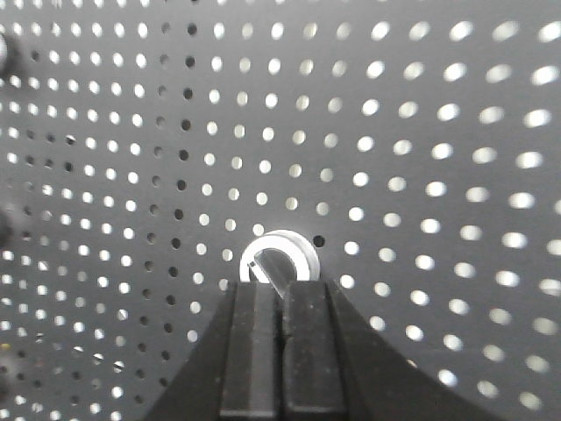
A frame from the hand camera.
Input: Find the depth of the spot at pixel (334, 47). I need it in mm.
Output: around 195 millimeters
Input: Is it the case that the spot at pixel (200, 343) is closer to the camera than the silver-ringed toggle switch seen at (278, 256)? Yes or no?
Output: yes
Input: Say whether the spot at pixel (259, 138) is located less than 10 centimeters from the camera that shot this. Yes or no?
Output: no
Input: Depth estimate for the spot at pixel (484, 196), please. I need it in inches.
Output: around 7.0 inches
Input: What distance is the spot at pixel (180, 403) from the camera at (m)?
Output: around 0.068 meters
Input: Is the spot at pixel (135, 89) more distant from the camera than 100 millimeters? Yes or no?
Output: yes
